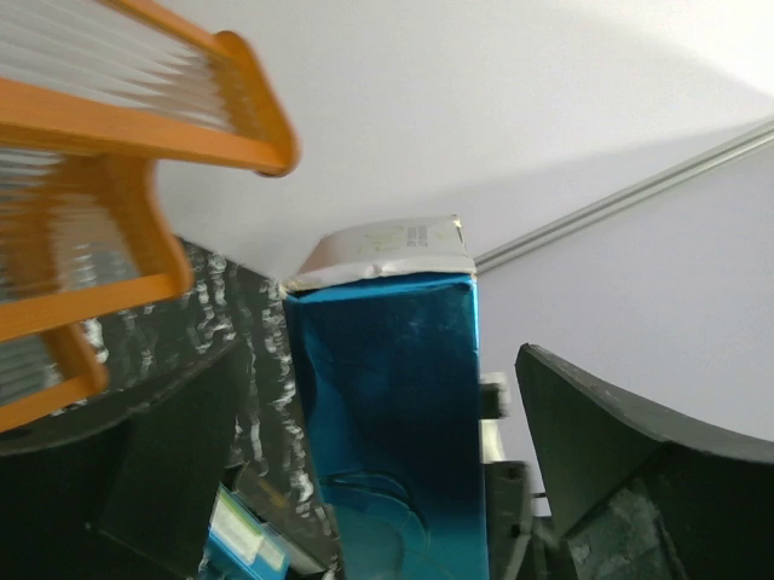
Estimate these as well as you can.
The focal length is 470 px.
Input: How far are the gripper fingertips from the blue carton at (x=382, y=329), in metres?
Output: 0.043 metres
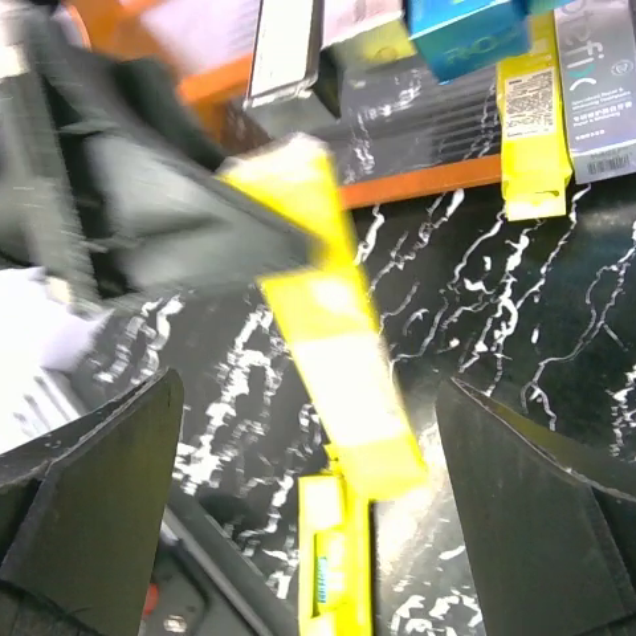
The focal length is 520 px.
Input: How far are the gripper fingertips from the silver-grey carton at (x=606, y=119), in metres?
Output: 0.298 metres
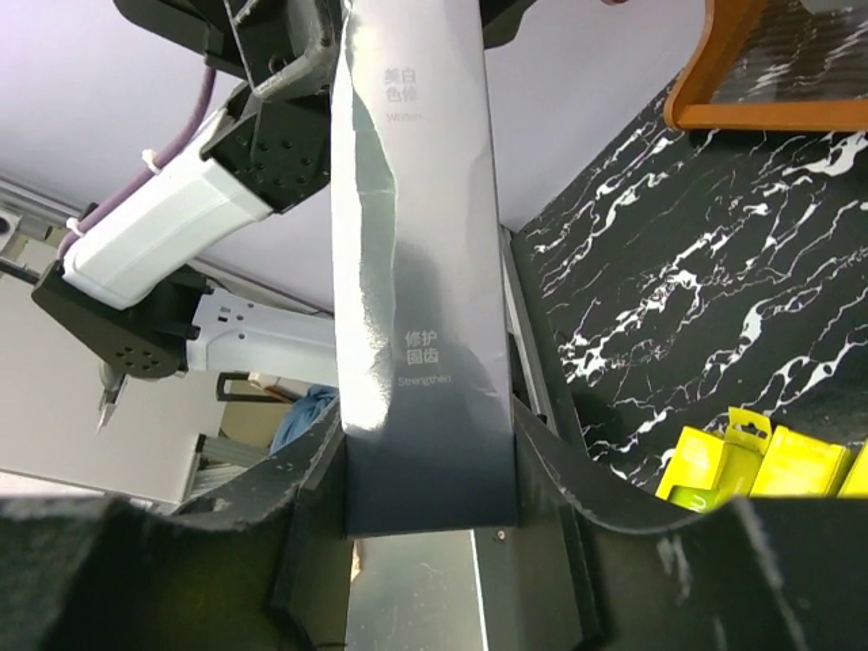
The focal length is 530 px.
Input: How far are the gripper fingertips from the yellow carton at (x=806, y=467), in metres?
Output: 0.272 metres
